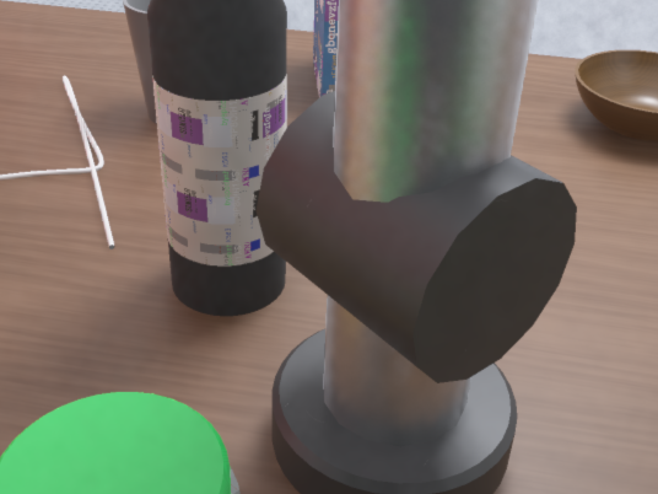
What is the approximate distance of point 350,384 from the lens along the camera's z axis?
0.411 m

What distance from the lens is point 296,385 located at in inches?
17.80

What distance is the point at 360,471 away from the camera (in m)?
0.408

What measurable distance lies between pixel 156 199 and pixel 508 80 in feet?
1.278

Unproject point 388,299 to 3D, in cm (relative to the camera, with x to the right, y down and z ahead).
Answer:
(2.3, 2.0, 34.1)

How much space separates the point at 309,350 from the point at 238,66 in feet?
0.515

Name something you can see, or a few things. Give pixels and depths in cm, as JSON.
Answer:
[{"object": "bowl", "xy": [651, 92], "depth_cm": 80.9}]

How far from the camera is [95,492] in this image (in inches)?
10.66

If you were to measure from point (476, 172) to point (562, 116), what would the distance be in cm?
48.9

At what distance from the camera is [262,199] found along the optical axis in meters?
0.394

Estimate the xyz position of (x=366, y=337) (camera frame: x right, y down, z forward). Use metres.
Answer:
(0.017, 0.040, 0.388)

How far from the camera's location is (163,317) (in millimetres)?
546

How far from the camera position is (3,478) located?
274 mm

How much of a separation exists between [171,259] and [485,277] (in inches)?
10.24

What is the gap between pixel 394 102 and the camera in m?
0.318
